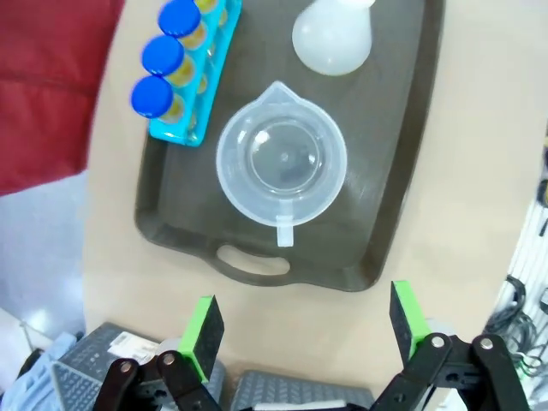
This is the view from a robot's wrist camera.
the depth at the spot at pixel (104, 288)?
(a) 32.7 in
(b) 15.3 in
(b) 15.3 in
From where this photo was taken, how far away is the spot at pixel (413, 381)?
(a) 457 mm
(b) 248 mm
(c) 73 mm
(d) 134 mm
(c) 73 mm
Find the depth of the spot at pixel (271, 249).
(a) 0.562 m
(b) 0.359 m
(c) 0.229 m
(b) 0.359 m
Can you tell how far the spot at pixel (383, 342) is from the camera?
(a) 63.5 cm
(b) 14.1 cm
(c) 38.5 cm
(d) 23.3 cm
(c) 38.5 cm
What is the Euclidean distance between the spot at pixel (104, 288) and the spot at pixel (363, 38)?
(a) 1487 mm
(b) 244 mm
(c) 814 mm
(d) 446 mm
(d) 446 mm
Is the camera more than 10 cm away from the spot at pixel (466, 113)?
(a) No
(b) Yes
(b) Yes
